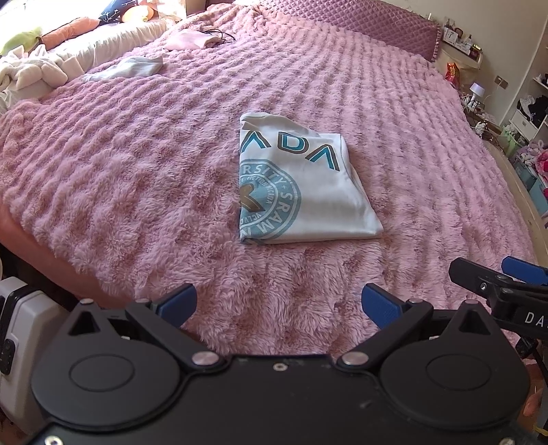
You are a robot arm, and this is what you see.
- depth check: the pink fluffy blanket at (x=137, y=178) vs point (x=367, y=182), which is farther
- point (x=367, y=182)
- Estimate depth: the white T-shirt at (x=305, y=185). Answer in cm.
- 47.7 centimeters
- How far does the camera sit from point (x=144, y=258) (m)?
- 0.366 meters
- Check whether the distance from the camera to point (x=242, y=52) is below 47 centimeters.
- no
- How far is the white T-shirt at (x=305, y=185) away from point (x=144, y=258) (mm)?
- 310 millimeters
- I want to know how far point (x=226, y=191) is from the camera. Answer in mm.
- 469 millimeters
